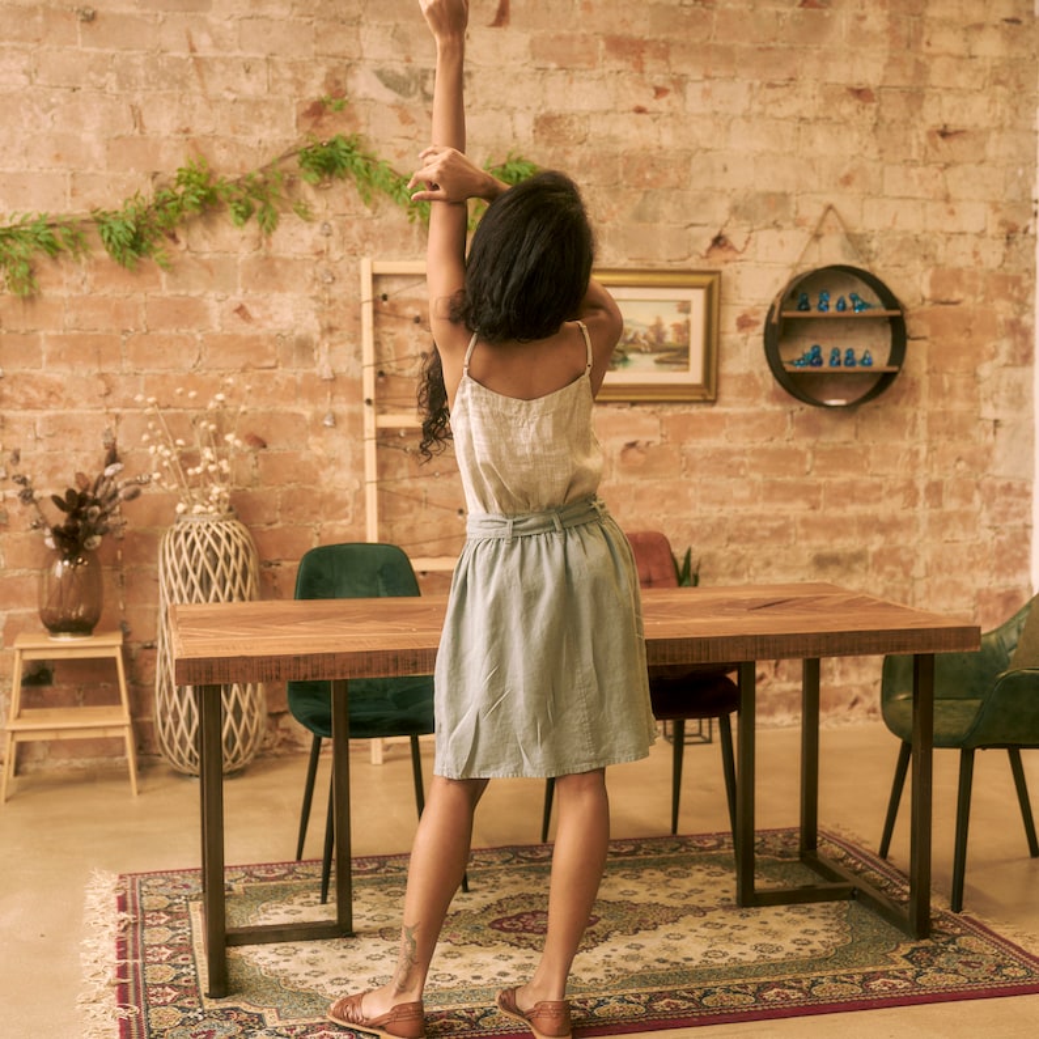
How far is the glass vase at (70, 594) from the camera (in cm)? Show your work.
Edge pixels: (54, 552), (54, 636)
Actual span: about 28.2 cm
Span in the image = 636 - 552 = 84 px
Focal length: about 1310 px
Depth = focal length * actual span / span in the image = 1310 * 28.2 / 84 = 439.8 cm
